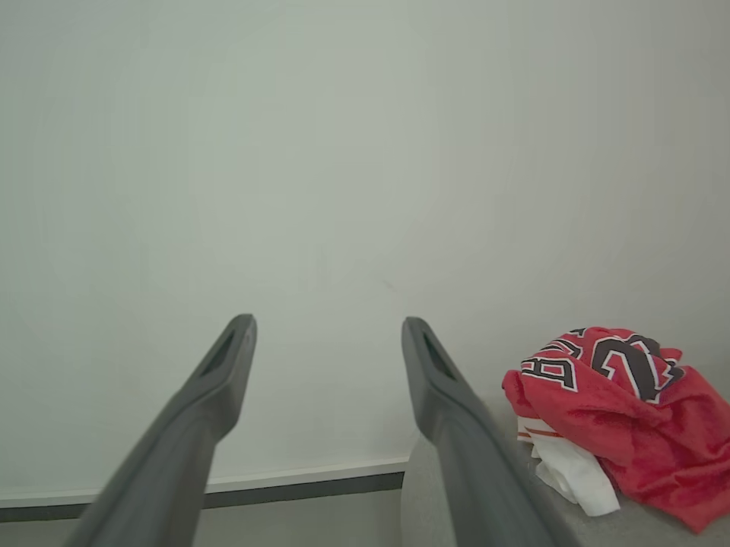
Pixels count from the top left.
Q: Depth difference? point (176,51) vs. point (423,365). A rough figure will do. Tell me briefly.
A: Around 436mm deeper.
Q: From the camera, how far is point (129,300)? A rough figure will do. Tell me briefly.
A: Depth: 597mm.
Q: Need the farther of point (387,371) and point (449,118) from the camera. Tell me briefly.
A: Point (387,371).
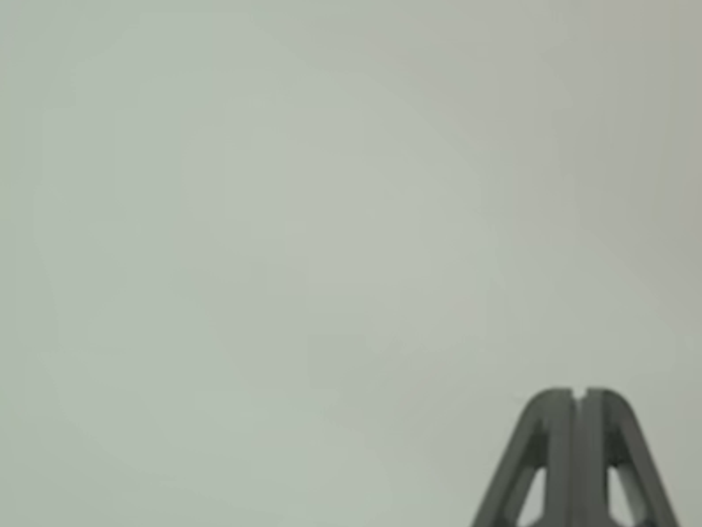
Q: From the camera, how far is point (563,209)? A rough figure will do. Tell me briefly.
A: Depth: 644mm.
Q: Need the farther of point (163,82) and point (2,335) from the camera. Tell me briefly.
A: Point (2,335).
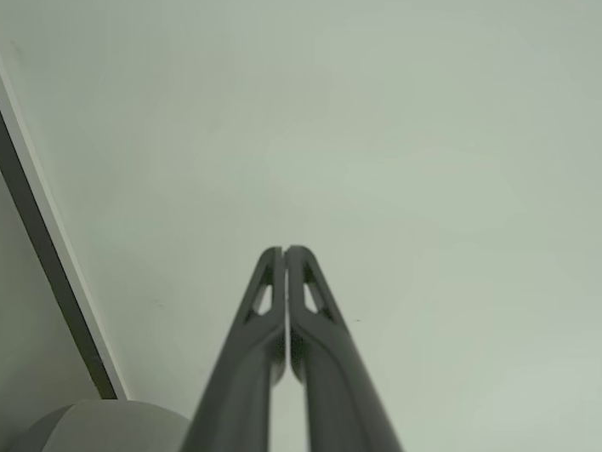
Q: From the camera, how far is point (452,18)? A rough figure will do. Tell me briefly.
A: Depth: 553mm.
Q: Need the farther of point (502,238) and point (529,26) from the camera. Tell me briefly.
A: Point (502,238).
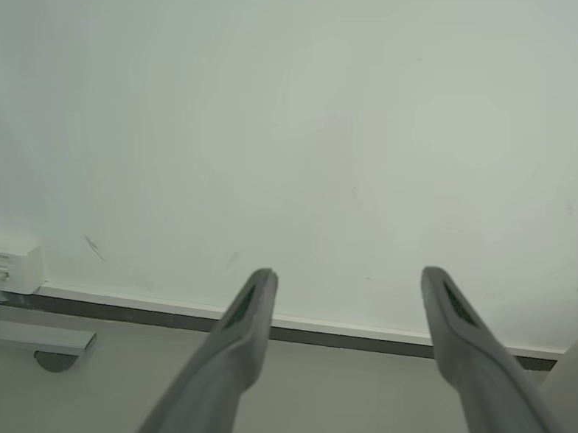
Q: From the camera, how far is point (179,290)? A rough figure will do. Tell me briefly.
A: Depth: 764mm.
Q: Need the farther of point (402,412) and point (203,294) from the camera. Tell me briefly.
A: Point (203,294).
